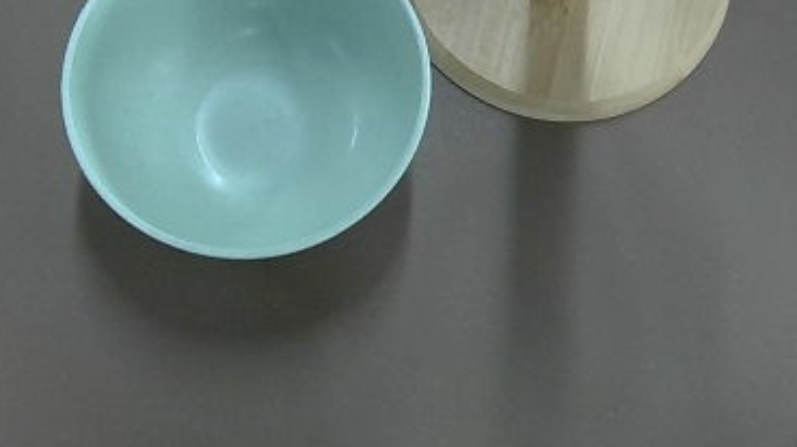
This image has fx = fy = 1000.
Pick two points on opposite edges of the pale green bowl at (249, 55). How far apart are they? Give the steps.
Actual size ≈ 13.3 cm
Edge pixels: (63, 86), (428, 86)
Size in the image = 428 - 63 = 365 px
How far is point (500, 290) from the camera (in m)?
0.405
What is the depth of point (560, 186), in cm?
41.7
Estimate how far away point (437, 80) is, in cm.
42.8
